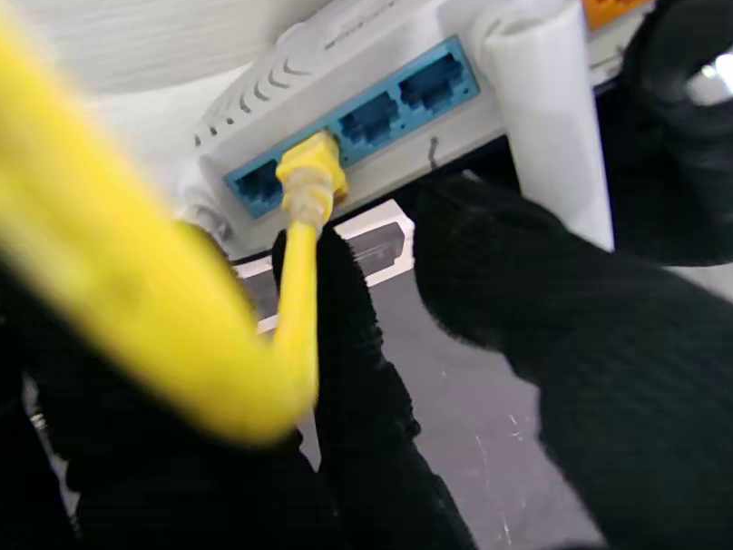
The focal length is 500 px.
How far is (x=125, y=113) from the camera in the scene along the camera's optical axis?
7.43 inches

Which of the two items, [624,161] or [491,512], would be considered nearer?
[624,161]

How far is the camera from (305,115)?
0.381 ft

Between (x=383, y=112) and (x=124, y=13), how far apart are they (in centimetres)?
9.3

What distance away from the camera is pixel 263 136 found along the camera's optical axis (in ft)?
0.391

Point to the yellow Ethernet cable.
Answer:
(297, 313)

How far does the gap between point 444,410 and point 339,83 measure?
49.9 cm

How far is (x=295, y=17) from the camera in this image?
196 millimetres

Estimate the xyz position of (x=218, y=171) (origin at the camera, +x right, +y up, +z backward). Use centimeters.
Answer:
(-3.8, 2.6, -12.4)

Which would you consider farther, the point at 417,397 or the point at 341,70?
the point at 417,397

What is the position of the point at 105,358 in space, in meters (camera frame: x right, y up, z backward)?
(-0.042, -0.013, -0.074)

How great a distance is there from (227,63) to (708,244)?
0.177m

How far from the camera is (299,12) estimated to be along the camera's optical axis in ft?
0.635

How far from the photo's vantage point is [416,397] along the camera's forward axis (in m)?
0.553

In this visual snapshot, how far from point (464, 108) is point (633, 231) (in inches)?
3.20

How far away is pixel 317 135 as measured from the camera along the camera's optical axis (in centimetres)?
11.7

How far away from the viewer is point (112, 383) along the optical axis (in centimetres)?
7.5

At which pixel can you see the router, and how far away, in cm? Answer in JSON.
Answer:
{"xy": [369, 68], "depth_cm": 11.0}

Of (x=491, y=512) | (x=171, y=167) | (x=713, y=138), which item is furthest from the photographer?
(x=491, y=512)
